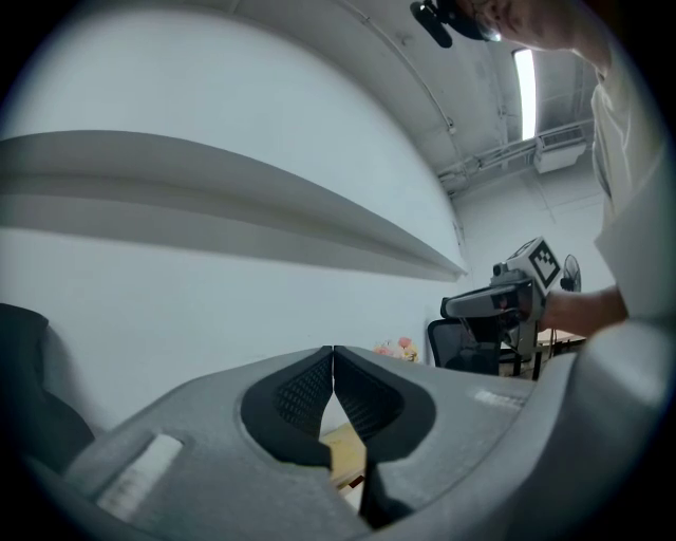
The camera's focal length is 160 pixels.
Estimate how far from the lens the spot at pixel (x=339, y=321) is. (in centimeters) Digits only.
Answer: 54
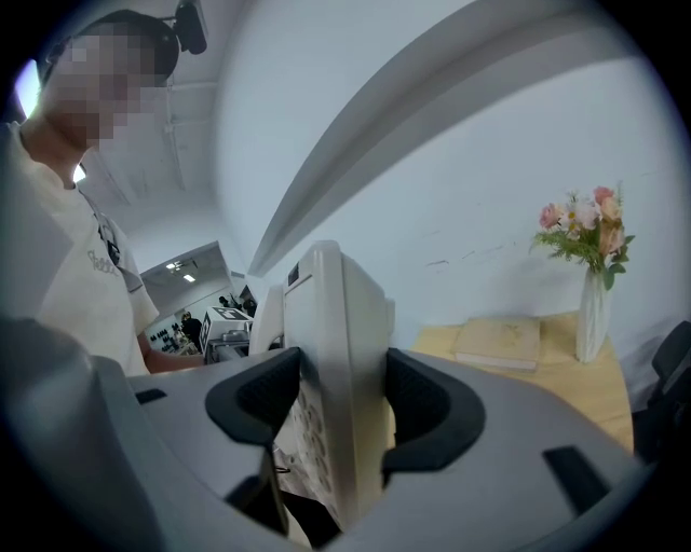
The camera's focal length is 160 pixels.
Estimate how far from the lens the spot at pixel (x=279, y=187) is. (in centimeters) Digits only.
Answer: 67
